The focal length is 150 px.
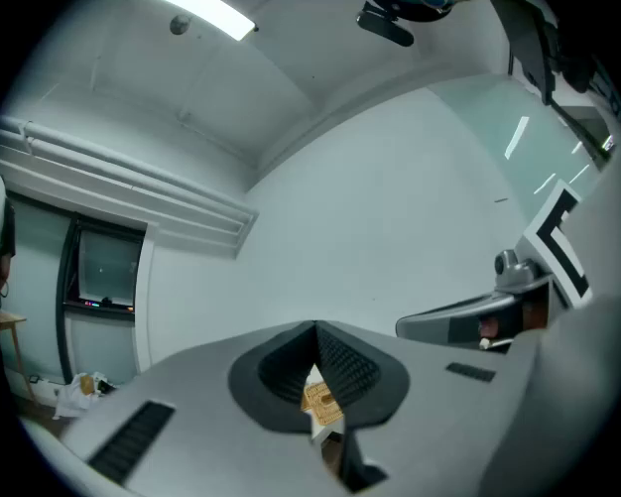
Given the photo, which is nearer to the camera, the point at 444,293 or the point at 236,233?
the point at 444,293

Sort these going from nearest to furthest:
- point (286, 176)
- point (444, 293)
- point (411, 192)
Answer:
point (444, 293) < point (411, 192) < point (286, 176)

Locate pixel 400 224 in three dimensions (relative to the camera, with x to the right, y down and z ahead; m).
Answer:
(0.453, -0.121, 0.684)

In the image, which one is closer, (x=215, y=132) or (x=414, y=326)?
(x=414, y=326)

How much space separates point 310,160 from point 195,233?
137.2 centimetres

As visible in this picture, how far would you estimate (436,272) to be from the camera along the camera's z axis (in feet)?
1.777

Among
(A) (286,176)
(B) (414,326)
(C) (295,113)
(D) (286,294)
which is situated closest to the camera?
(B) (414,326)

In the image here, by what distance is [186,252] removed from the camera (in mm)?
1253

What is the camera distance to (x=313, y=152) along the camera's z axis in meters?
1.209

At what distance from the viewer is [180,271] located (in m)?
1.160

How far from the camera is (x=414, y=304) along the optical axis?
57.7 centimetres

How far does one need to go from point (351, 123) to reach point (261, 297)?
168.2 cm

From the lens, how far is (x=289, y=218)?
4.018 ft

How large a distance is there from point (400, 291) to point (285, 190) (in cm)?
122.1

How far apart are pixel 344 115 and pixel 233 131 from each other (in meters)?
1.465

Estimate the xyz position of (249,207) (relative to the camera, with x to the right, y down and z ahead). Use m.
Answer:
(-0.624, -0.417, 1.443)

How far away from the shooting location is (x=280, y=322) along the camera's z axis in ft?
3.499

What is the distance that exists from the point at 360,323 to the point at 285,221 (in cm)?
95.0

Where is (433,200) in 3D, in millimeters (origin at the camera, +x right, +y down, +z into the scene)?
(600, -235, 594)

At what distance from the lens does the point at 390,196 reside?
0.737 meters

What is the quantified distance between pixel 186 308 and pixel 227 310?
1.403 ft

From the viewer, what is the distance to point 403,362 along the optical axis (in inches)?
1.80

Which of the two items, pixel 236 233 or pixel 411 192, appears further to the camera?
pixel 236 233
